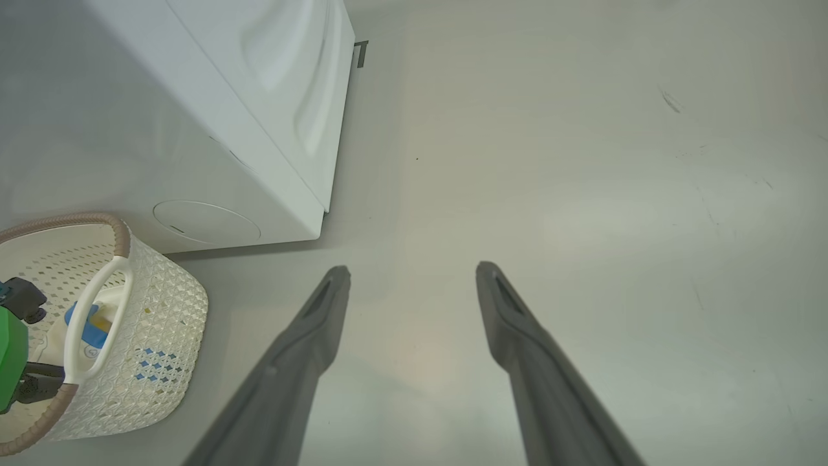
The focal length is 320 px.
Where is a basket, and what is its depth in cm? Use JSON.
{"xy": [76, 253], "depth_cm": 37.2}
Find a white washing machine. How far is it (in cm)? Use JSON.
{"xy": [173, 96], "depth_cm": 20.1}
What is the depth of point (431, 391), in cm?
30.4
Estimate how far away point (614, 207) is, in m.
0.35
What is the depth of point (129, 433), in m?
0.35
